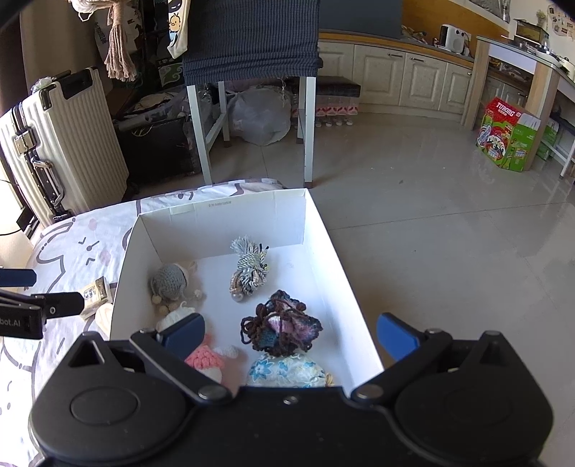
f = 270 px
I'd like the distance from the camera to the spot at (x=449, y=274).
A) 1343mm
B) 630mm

B) 630mm

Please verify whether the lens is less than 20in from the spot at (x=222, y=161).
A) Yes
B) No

B) No

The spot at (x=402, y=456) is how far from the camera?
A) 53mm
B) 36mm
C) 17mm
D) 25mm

B) 36mm

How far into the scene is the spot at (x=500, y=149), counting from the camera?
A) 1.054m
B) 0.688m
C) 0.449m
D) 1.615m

A) 1.054m

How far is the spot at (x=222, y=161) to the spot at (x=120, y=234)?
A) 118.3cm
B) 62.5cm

B) 62.5cm

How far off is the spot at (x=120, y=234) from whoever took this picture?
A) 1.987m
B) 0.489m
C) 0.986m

B) 0.489m

